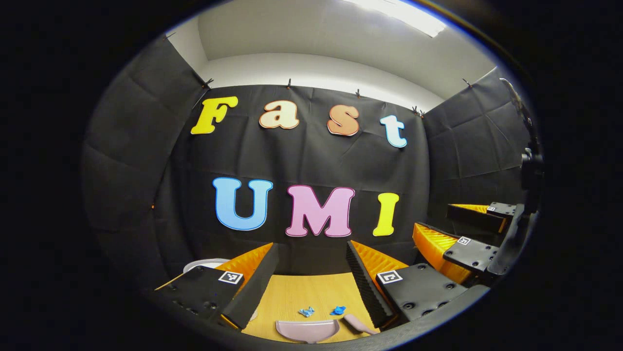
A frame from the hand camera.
The estimated depth of the point at (314, 225) from the camera is 24 inches.
The depth of the point at (299, 155) is 25 inches.
Relative to the camera, the point at (400, 194) sits at a depth of 26 inches.
